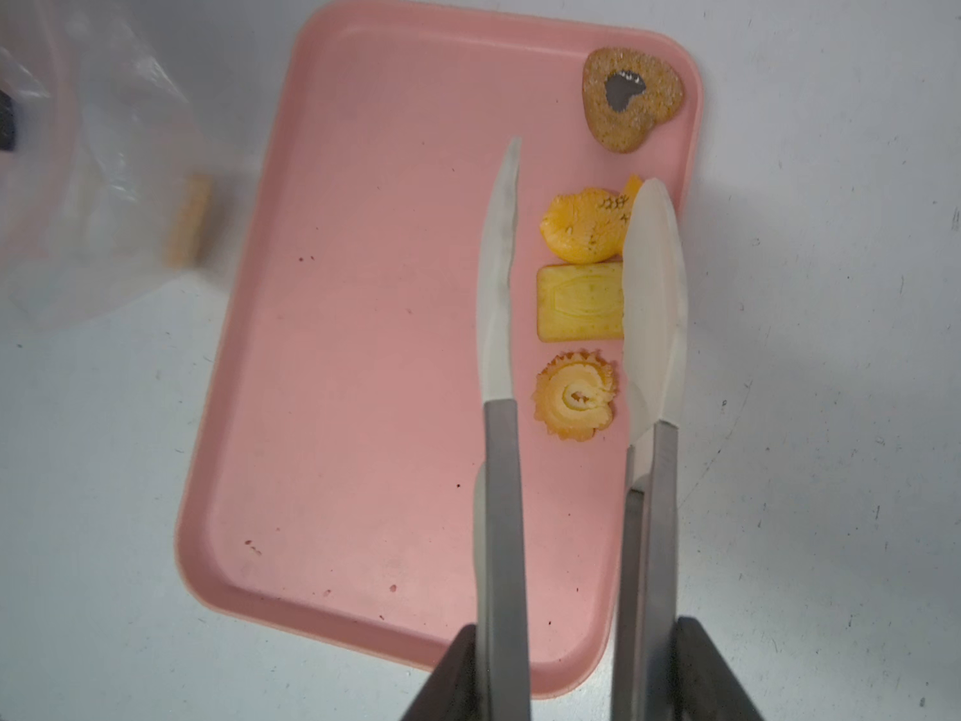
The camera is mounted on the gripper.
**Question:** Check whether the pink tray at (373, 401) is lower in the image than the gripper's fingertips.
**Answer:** No.

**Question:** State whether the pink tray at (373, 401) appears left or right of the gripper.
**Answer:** Left.

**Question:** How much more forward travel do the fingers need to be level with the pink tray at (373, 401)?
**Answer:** About 13.7cm.

